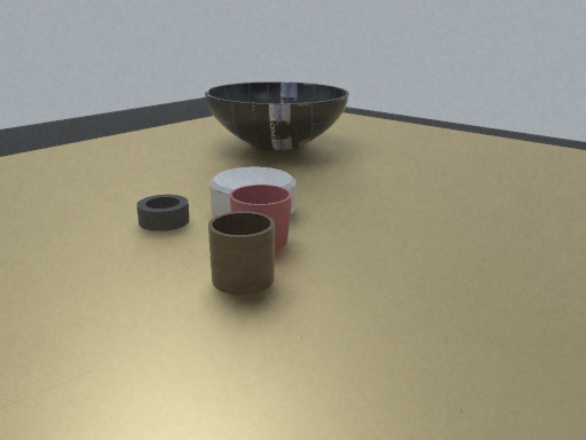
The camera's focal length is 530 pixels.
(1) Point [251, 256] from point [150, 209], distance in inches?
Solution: 6.2 in
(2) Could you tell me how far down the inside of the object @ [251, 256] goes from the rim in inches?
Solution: 1.5 in
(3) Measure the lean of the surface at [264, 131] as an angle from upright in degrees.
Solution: 41 deg
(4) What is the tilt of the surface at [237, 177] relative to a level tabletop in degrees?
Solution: 0 deg
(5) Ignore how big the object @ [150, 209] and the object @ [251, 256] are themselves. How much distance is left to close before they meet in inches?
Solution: 3.7 in
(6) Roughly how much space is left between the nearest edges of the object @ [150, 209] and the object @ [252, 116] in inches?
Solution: 8.0 in
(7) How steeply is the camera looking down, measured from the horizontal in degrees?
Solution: 22 deg
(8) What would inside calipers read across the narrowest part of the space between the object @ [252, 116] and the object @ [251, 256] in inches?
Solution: 11.7 in
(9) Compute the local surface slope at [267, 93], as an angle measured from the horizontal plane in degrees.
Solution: 70 deg
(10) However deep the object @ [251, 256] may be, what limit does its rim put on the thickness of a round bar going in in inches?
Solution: 1.7 in
